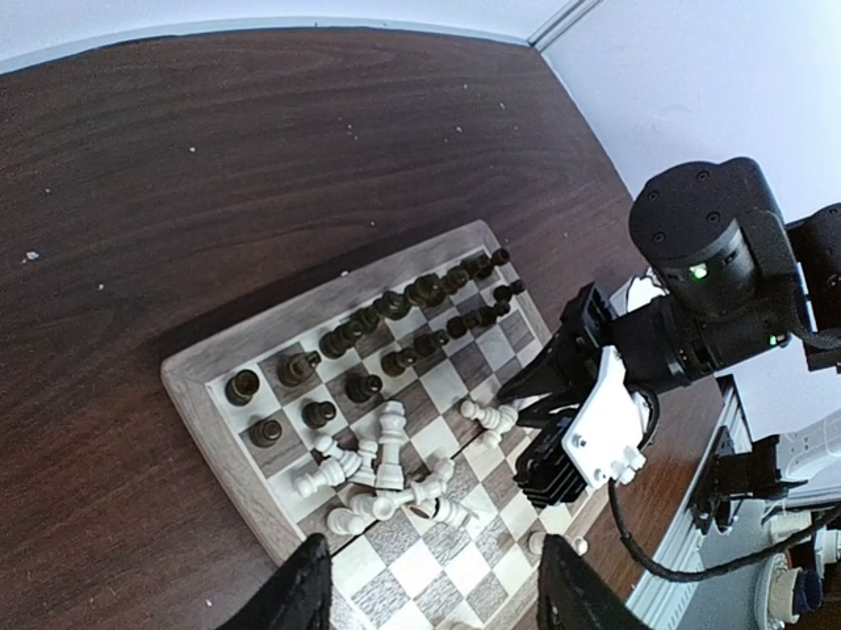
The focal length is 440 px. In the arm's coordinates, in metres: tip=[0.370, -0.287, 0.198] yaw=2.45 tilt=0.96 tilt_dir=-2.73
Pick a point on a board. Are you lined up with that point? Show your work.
Board: pixel (415, 571)
Spot straight below the gripper: (279, 518)
Error right in the image ≈ 0.091 m
Error up in the image ≈ -0.033 m
Image right, in the arm's axes = (cos(yaw), sin(yaw)) = (cos(2.45), sin(2.45)) = (-0.770, 0.638)
Image up, in the arm's axes = (-sin(yaw), cos(yaw)) = (-0.638, -0.770)
Move = error right × image right + error up × image up = 0.091 × (-0.770, 0.638) + (-0.033) × (-0.638, -0.770) = (-0.049, 0.083) m
New position = tip + move = (0.370, -0.287) + (-0.049, 0.083) = (0.321, -0.204) m
Distance to move = √((-0.049)² + 0.083²) = 0.096 m
Lined up (within 0.02 m)? 0.096 ≥ 0.02, so no
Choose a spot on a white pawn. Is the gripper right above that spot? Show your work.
White pawn: pixel (331, 473)
Spot straight below the gripper: (279, 518)
Error right in the image ≈ 0.025 m
Error up in the image ≈ 0.027 m
Image right, in the arm's axes = (cos(yaw), sin(yaw)) = (cos(2.45), sin(2.45)) = (-0.770, 0.638)
Image up, in the arm's axes = (-sin(yaw), cos(yaw)) = (-0.638, -0.770)
Move = error right × image right + error up × image up = 0.025 × (-0.770, 0.638) + 0.027 × (-0.638, -0.770) = (-0.036, -0.005) m
New position = tip + move = (0.370, -0.287) + (-0.036, -0.005) = (0.334, -0.292) m
Distance to move = √((-0.036)² + (-0.005)²) = 0.036 m
Lined up (within 0.02 m)? 0.036 ≥ 0.02, so no
